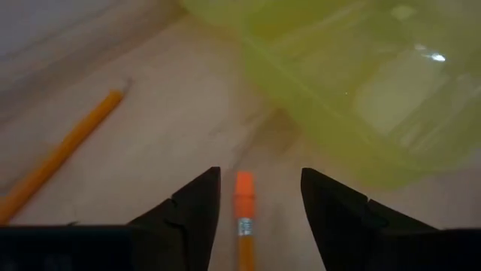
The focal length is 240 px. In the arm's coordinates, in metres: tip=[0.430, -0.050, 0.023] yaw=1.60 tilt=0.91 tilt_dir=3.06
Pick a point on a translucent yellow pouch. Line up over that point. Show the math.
Translucent yellow pouch: at (353, 83)
Going straight down, the gripper lands at: (254, 198)
Gap right in the picture ~ 0.076 m
Gap up in the picture ~ 0.086 m
Picture right, in the arm's axes = (cos(yaw), sin(yaw)) = (cos(1.60), sin(1.60)) = (-0.029, 1.000)
Picture up, in the arm's axes = (-sin(yaw), cos(yaw)) = (-1.000, -0.029)
Move = gap right * picture right + gap up * picture up = 0.076 * (-0.029, 1.000) + 0.086 * (-1.000, -0.029) = (-0.088, 0.074) m
Target = tip + move = (0.430, -0.050) + (-0.088, 0.074) = (0.342, 0.024) m
Distance to move = sqrt((-0.088)**2 + 0.074**2) = 0.115 m
Lined up before the move (within 0.02 m)? 0.115 >= 0.02, so no
